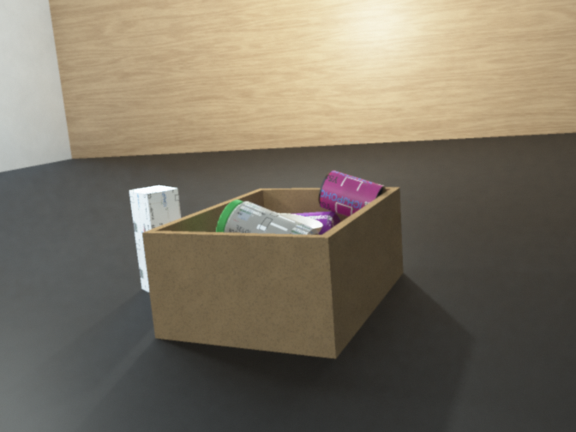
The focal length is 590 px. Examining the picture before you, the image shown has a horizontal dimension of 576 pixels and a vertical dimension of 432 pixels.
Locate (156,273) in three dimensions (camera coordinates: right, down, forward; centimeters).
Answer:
(-20.0, 8.8, 90.5)

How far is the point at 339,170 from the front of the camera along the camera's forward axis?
9.266 feet

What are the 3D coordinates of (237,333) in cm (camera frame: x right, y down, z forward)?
(-7.5, 17.1, 86.7)

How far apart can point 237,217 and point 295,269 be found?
17.4cm

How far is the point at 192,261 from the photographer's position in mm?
873

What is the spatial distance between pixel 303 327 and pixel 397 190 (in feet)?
1.317

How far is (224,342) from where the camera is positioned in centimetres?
88.0

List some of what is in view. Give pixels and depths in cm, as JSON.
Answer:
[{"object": "can", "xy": [347, 193], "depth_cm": 107.5}]

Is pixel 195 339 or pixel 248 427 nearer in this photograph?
pixel 248 427

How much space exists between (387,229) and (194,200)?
4.359ft

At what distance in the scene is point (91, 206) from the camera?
7.583 ft

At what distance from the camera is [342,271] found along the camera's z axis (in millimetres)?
830

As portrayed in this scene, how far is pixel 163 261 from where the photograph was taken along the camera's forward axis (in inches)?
35.21

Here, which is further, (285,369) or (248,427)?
(285,369)

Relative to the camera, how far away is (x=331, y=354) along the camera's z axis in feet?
2.660

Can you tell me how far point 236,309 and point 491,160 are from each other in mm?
2172

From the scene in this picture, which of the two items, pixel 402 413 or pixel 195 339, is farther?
pixel 195 339

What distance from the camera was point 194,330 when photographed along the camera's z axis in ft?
2.947
